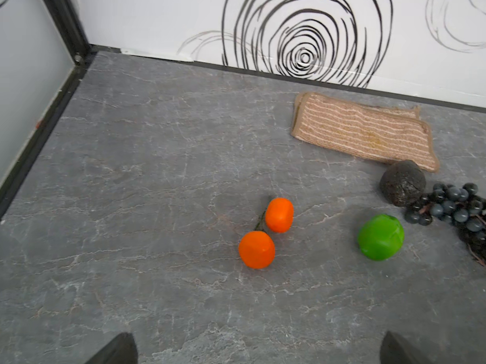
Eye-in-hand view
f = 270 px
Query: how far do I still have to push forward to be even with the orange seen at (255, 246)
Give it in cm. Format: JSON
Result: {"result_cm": 18.9}
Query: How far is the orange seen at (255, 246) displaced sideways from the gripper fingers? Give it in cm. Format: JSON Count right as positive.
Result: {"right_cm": -0.2}
